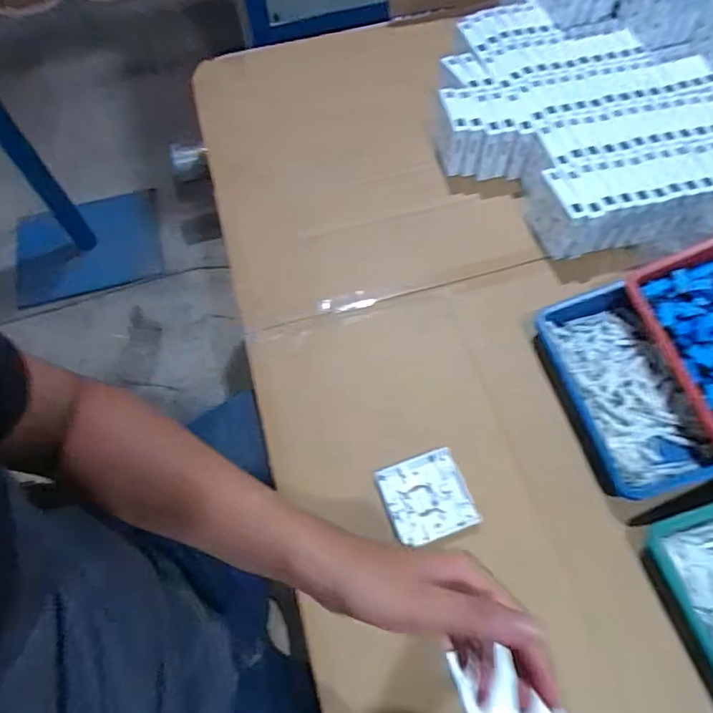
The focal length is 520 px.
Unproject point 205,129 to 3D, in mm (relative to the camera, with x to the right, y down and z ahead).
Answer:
(-267, -403, 918)

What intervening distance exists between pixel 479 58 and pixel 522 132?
0.530 feet

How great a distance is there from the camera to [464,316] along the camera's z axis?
669 millimetres

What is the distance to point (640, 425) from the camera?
0.573m

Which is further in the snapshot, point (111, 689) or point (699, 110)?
point (699, 110)

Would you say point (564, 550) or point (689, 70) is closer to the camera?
point (564, 550)

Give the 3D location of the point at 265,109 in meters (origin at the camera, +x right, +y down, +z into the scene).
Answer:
(-0.151, -0.412, 0.863)

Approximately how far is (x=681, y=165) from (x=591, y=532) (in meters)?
0.475

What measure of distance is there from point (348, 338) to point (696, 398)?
1.286ft

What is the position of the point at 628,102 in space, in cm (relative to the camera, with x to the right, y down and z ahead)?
(37.8, -35.4, 72.0)

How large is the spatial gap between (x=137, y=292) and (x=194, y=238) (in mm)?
253

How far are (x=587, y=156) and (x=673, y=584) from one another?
0.513 metres

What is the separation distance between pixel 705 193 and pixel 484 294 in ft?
0.961

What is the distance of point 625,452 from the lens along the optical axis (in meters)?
0.564

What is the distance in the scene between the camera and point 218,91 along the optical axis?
90.6 centimetres

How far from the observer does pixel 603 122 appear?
707 millimetres

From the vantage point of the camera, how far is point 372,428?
0.607 metres

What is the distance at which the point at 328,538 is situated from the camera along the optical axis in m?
0.336

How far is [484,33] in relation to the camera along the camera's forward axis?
78.9 centimetres

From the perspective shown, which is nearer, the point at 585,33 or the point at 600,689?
the point at 600,689

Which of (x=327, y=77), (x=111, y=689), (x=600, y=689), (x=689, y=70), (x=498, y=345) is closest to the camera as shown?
(x=111, y=689)

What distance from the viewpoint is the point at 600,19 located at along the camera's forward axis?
0.790 m

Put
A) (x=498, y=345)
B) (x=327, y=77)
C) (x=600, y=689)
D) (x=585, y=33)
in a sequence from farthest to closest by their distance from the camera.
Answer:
(x=327, y=77) → (x=585, y=33) → (x=498, y=345) → (x=600, y=689)
